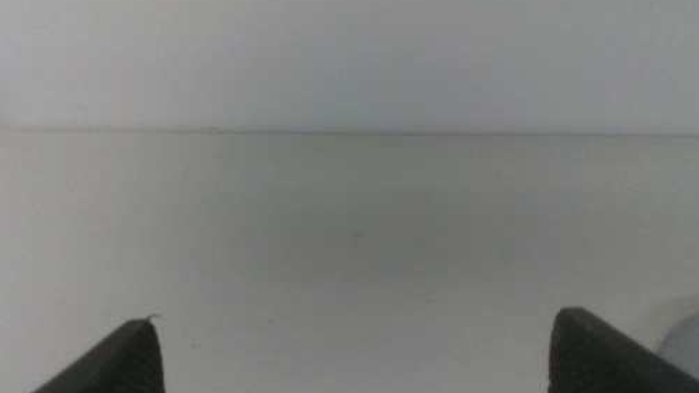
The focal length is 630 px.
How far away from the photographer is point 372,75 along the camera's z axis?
555mm

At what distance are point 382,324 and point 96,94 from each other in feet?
1.022

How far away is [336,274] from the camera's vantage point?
48.9 centimetres

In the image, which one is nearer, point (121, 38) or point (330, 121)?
point (121, 38)

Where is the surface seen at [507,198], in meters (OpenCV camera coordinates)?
(0.140, 0.002, 0.567)

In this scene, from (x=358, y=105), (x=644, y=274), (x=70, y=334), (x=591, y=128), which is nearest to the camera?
(x=70, y=334)

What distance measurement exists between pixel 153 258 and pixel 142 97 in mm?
152

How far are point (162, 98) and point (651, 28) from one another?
1.388 feet

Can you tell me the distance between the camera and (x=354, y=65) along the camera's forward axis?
1.790 feet

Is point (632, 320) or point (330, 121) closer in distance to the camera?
point (632, 320)

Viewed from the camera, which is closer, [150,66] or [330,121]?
[150,66]

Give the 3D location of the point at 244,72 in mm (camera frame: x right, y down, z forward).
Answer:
(-89, -106, 539)

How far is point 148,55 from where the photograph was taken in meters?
0.519

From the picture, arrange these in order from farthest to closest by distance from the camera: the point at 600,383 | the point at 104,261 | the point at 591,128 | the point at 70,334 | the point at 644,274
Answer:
the point at 591,128 > the point at 644,274 > the point at 104,261 > the point at 70,334 > the point at 600,383

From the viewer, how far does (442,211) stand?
0.549 meters

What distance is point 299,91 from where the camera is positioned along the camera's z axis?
0.560 m

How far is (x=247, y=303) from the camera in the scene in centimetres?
46.3

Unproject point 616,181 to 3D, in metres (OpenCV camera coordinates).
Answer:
(0.247, -0.014, 0.596)

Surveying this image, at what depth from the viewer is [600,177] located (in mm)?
598

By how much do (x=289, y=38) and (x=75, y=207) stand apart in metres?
0.222

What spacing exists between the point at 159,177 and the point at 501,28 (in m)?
0.315

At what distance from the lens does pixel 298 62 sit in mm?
538

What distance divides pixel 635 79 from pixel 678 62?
38 millimetres
